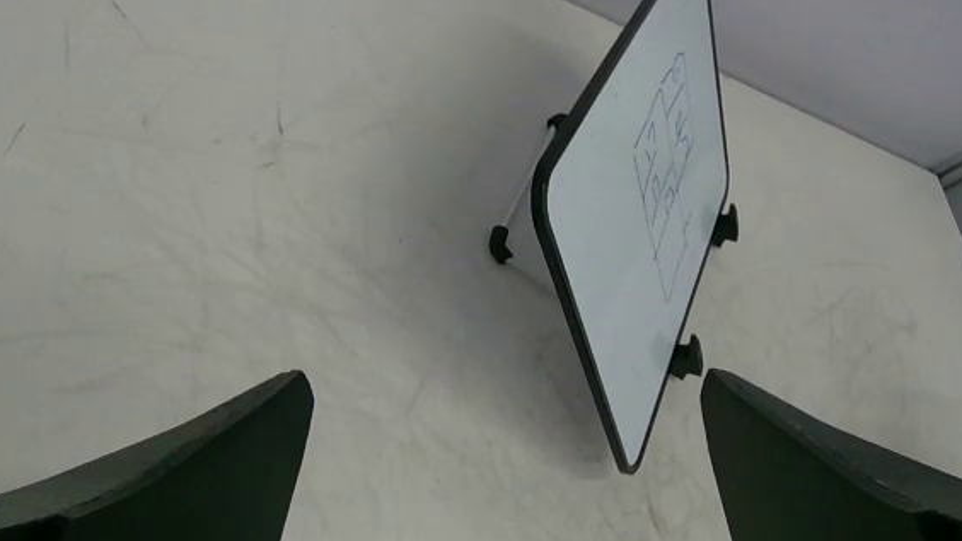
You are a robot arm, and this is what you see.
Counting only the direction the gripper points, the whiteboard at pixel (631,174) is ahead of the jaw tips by 8 in.
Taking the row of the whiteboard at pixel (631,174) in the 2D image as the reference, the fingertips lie below it.
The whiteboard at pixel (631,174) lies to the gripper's right.
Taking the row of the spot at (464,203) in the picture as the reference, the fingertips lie below it.
